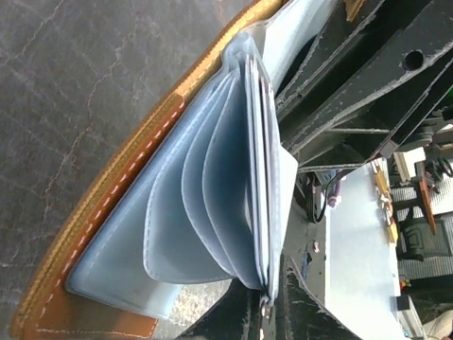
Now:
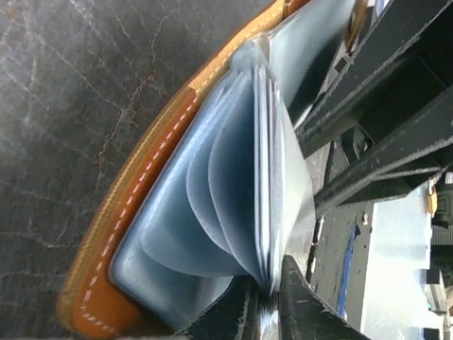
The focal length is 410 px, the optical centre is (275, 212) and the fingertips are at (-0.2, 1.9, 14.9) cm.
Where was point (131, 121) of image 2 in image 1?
[73, 164]
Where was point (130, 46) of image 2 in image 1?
[69, 105]
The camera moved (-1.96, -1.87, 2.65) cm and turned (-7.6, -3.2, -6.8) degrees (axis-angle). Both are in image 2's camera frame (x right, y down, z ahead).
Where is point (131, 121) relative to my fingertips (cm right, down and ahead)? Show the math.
In image 1: (73, 164)
Lens distortion: small
Corrected for the turn = (73, 164) rotated by (7.6, 3.2, 6.8) degrees = (106, 87)
Disparity in y = 87 - 121 = -34 px
Pixels from centre = 87 - 212 = -125 px
Depth = (focal length * move down - pixels from centre * move ahead) / disparity = (410 * (-1.87) - (-125) * 2.65) / (-34) = (-766.7 - (-331.25)) / (-34) = -435.45 / (-34) = 12.8 cm
Right of the camera = (x - centre x) * depth / focal length = (131 - 275) * 12.8 / 410 = -4.5 cm
Down from the camera = (y - centre y) * depth / focal length = (121 - 212) * 12.8 / 410 = -2.8 cm
From the fingertips = (right, down, depth) - fingertips = (-4.5, -2.8, 12.8) - (-0.2, 1.9, 14.9) = (-4.3, -4.7, -2.1) cm
Between the fingers? no
